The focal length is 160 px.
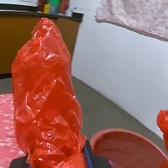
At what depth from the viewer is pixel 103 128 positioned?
4.157 ft

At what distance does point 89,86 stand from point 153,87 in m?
0.839

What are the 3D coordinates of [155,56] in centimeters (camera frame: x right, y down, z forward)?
(66.4, -27.1, 134.4)

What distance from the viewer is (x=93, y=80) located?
192.4cm

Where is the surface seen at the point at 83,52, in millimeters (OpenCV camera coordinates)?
(-2, -409, 1991)

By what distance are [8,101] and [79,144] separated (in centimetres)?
41.1

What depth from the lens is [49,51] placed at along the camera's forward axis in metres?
0.098

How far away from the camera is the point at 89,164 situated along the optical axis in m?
0.080

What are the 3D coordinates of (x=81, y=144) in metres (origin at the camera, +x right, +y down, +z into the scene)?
(-0.001, 0.040, 0.098)

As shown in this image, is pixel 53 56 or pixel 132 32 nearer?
pixel 53 56

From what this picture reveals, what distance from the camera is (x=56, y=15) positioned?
1685mm

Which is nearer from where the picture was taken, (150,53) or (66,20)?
(150,53)

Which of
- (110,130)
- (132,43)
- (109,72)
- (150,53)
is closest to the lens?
(110,130)

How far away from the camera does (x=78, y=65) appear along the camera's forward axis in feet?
6.819

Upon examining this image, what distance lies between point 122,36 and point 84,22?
0.580 m

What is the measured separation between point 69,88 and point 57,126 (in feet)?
0.085

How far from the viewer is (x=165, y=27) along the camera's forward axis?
1.202m

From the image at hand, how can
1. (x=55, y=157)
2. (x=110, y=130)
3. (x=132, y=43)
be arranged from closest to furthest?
1. (x=55, y=157)
2. (x=110, y=130)
3. (x=132, y=43)

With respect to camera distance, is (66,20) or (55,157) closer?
(55,157)

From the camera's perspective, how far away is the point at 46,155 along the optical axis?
0.258ft

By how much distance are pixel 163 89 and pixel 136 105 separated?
0.342m

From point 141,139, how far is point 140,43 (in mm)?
1190

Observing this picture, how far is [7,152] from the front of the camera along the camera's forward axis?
273 mm
